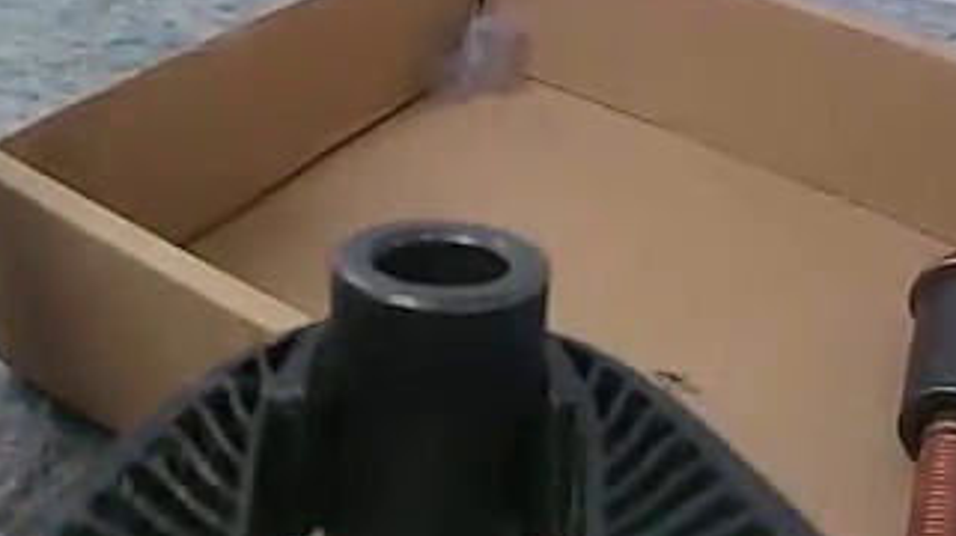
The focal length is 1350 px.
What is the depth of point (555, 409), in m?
0.116
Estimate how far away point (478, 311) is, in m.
0.110
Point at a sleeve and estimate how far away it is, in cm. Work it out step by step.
Position in the image: (427, 439)
Edge pixels: (325, 444), (542, 452)
Span in the image = sqrt((542 - 325)^2 + (452 - 444)^2) = 217 px
Real span: about 1.9 cm
Distance from the camera = focal length * real span / span in the image = 1350 * 1.9 / 217 = 11.8 cm
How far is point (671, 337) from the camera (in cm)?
23.8
